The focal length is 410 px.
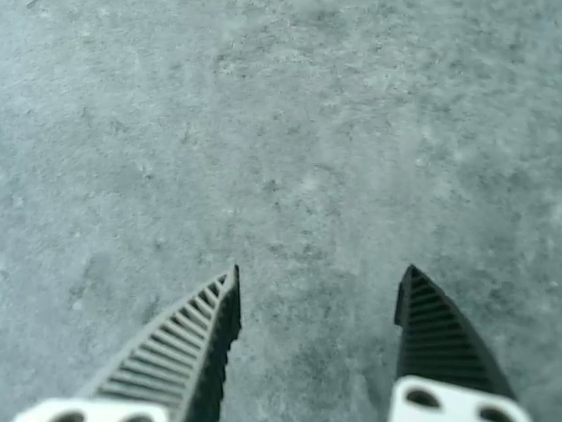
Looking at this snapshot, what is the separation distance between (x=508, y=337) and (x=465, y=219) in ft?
0.145

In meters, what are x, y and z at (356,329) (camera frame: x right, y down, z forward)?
(0.027, 0.043, 0.149)

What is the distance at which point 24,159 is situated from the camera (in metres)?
0.168

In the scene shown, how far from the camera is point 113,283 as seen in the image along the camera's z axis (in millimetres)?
156

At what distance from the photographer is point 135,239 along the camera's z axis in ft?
0.524

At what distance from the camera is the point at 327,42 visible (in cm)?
18.8

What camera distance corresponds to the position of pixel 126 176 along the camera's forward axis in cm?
16.6

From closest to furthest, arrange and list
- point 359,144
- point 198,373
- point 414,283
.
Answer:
point 198,373 < point 414,283 < point 359,144

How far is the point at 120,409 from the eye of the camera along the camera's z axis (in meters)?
0.071

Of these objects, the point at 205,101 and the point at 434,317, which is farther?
the point at 205,101

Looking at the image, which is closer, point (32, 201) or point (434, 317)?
point (434, 317)

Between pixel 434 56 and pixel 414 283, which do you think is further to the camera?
pixel 434 56

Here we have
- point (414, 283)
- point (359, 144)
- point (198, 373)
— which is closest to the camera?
point (198, 373)

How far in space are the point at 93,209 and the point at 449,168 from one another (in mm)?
143

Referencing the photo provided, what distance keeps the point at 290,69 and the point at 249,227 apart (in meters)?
0.075

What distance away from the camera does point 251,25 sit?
190 millimetres

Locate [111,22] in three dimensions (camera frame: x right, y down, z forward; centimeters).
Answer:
(-7.7, -8.5, 18.6)

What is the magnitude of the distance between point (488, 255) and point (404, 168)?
45 millimetres

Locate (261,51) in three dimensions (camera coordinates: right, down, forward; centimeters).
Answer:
(-0.9, -7.2, 18.6)

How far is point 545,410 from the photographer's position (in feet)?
0.453

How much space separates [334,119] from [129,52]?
9.5 cm

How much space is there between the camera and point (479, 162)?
167mm

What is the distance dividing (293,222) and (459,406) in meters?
0.096
